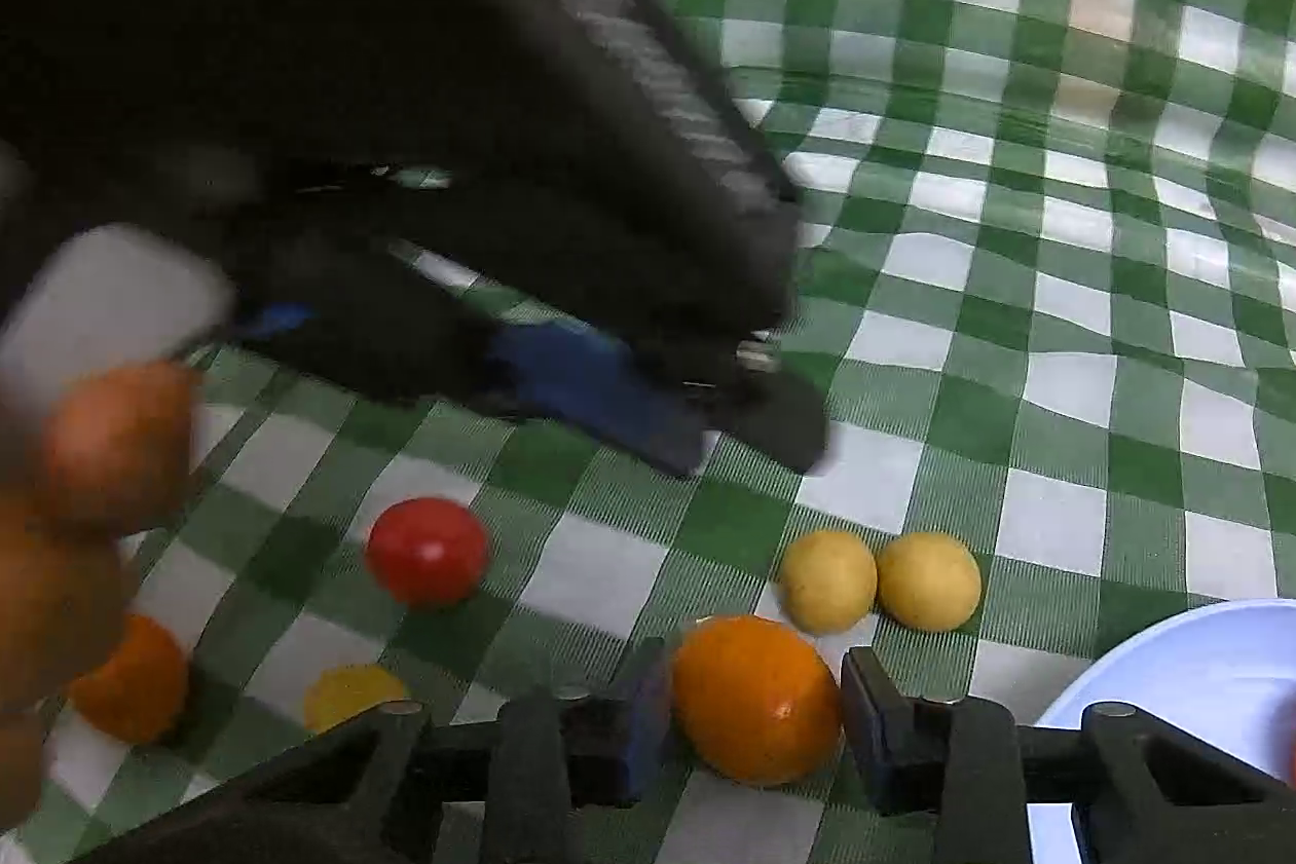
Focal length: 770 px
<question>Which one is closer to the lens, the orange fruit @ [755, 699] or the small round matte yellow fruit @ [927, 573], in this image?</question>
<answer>the orange fruit</answer>
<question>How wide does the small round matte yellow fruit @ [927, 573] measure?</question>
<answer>0.027 m</answer>
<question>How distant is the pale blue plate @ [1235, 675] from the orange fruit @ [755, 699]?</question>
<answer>0.135 m</answer>
